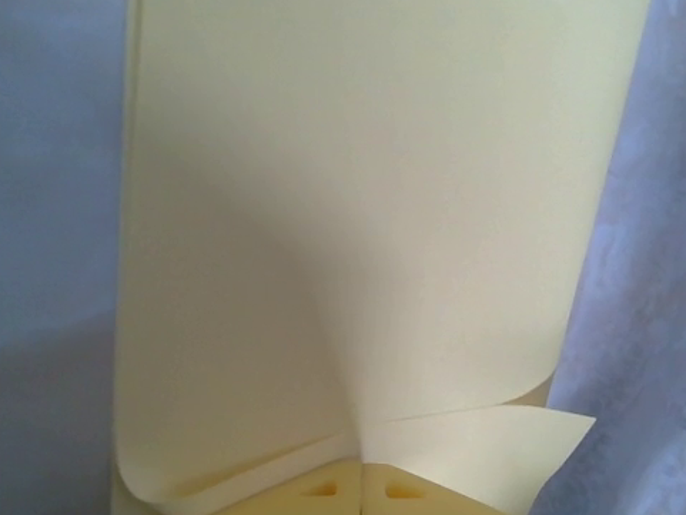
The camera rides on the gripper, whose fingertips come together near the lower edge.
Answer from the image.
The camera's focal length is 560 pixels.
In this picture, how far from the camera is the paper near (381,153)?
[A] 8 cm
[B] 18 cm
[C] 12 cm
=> A
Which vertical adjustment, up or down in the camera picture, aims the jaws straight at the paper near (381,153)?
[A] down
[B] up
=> B
